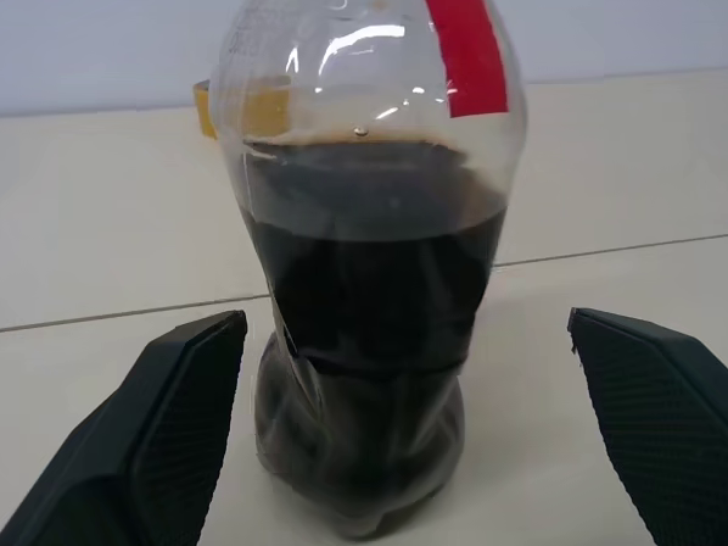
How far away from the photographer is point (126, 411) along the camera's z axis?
2.49 inches

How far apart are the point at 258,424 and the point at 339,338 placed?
5.6 centimetres

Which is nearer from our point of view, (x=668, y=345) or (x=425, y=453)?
(x=668, y=345)

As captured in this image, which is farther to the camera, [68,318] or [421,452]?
[68,318]

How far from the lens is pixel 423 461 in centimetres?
11.1

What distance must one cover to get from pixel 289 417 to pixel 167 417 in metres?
0.049

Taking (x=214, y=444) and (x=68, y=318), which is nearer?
(x=214, y=444)

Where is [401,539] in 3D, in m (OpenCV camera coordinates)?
(0.009, 0.064, 0.113)

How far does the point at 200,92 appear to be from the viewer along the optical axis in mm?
359

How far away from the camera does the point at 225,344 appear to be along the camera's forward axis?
8.7cm

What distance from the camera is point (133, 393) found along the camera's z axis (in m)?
0.066

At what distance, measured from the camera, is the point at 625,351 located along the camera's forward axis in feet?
0.265

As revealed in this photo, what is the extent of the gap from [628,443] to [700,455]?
0.052 feet

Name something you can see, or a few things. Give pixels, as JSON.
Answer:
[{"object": "dark drink", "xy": [364, 352]}]

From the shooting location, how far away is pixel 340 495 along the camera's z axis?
10.7 centimetres

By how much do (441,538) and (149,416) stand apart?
8.1 centimetres

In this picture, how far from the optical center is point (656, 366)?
7.3cm

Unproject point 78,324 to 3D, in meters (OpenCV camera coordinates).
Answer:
(-0.112, 0.021, 0.188)
